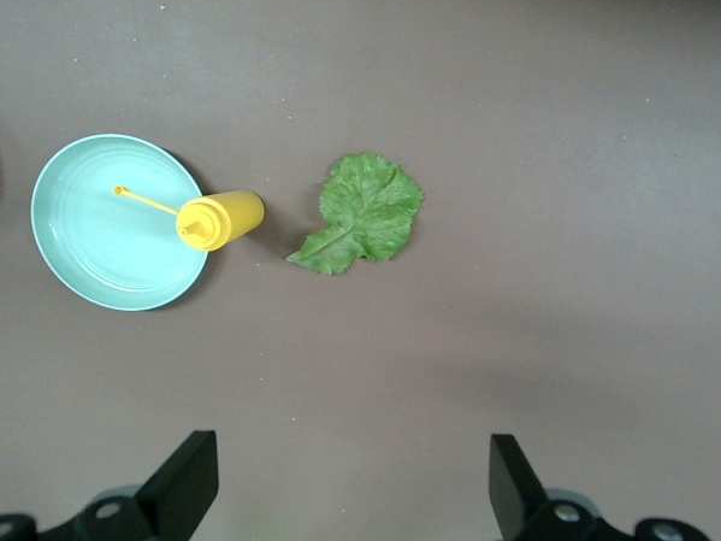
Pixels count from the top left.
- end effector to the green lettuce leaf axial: 38.6 centimeters
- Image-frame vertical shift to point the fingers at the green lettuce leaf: up
